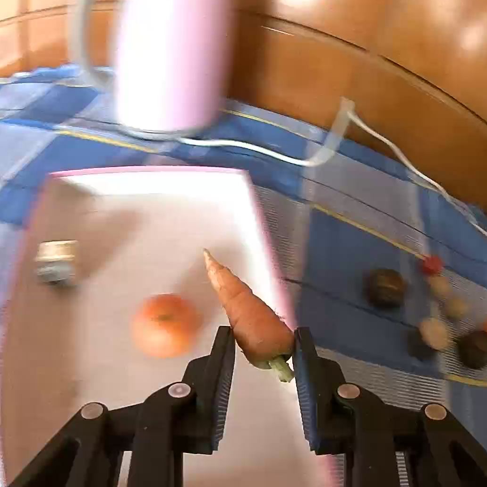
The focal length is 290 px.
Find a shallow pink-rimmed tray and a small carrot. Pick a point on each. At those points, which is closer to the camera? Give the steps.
Shallow pink-rimmed tray: pixel (141, 226), depth: about 23.0 cm
Small carrot: pixel (262, 335), depth: about 10.9 cm
Compare the depths: 10.9 < 23.0
Answer: small carrot
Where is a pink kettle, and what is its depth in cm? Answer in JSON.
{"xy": [168, 77], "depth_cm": 25.8}
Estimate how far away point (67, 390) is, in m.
0.138
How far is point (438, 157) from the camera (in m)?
0.438
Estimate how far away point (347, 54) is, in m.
0.356
